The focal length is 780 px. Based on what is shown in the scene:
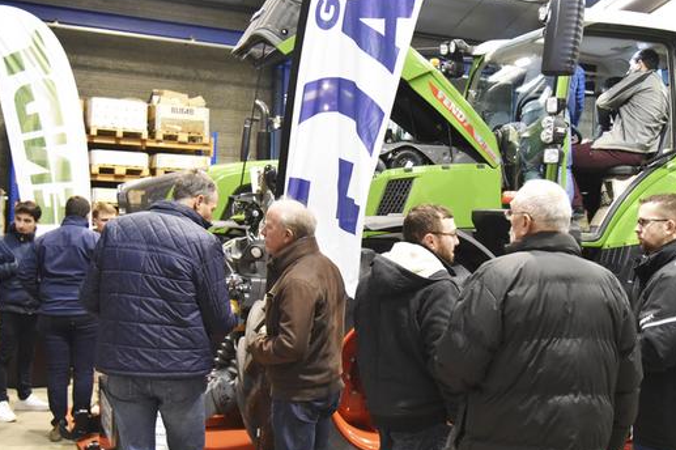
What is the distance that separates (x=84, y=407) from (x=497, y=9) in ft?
32.1

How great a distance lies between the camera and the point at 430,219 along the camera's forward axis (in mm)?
2945

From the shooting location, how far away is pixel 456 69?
5.68 m

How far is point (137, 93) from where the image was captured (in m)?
11.8

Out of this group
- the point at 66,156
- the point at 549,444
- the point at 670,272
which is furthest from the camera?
the point at 66,156

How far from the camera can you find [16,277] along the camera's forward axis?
573 cm

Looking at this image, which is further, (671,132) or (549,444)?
(671,132)

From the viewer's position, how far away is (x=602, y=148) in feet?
16.1

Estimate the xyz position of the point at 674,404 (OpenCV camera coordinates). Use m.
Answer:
(1.23, 0.66, 2.79)

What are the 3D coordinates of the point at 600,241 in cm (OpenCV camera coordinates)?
(158, 10, 461)

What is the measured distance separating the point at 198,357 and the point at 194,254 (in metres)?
0.39

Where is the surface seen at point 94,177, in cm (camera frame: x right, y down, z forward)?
(-307, -60, 1007)

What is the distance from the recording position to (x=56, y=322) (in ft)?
16.9

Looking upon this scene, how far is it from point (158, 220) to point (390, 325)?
969 millimetres

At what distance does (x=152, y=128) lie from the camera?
35.0 ft

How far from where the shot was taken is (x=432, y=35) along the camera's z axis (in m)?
13.5

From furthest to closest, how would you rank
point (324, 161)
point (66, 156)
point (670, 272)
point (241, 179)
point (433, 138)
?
point (66, 156) → point (241, 179) → point (433, 138) → point (324, 161) → point (670, 272)

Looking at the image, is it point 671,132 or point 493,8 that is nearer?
point 671,132

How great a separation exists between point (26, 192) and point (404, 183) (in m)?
5.06

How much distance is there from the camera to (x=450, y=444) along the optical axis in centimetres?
248

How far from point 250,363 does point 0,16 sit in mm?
6639

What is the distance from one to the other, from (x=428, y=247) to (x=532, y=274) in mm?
762

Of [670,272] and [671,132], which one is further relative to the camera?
[671,132]
